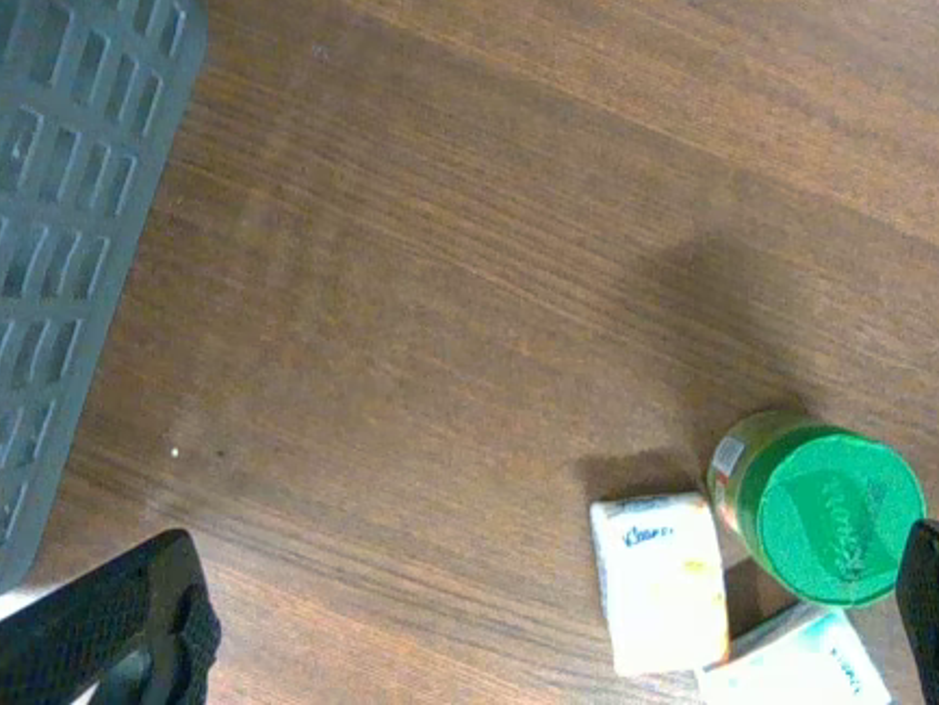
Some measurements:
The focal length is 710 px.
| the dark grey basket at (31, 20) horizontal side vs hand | Left |
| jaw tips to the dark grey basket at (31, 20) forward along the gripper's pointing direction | 16.4 centimeters |
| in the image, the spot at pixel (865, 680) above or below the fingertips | Below |
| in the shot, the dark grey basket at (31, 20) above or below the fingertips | Above |
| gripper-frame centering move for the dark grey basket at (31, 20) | 16.3 centimeters to the left / 5.9 centimeters up |
